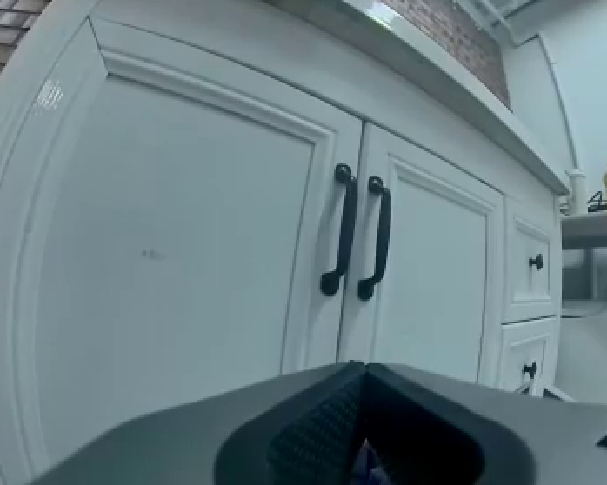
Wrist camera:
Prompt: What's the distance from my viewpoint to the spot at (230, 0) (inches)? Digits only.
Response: 8.7

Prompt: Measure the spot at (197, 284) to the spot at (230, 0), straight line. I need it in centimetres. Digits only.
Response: 28.8

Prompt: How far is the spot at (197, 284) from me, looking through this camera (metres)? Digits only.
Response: 0.210

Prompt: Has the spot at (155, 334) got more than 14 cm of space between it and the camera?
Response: yes

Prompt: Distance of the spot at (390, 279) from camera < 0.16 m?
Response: no

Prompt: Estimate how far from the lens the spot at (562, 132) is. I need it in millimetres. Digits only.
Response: 1098

